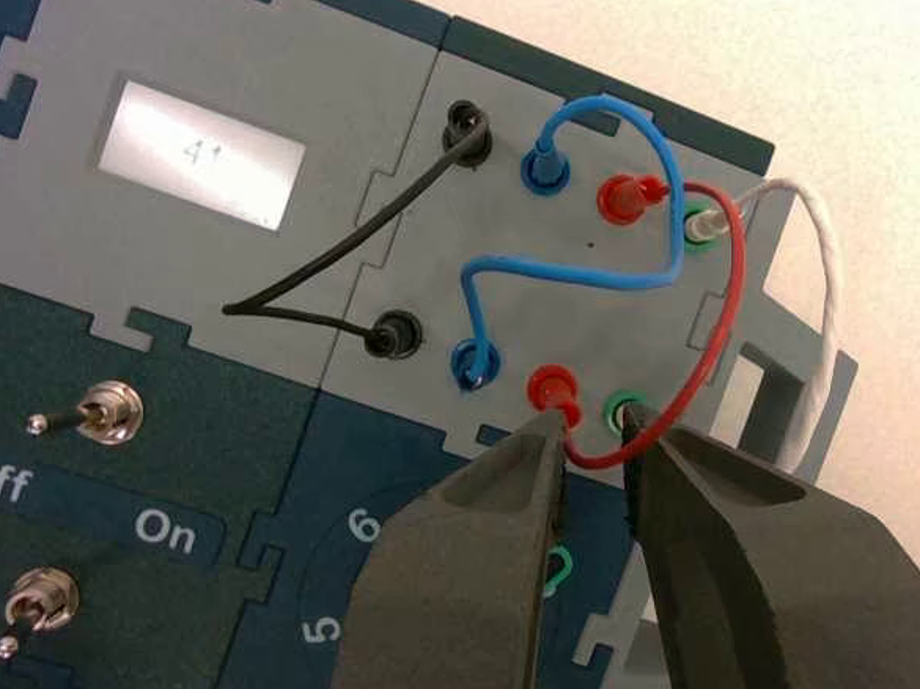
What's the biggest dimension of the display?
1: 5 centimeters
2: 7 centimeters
1
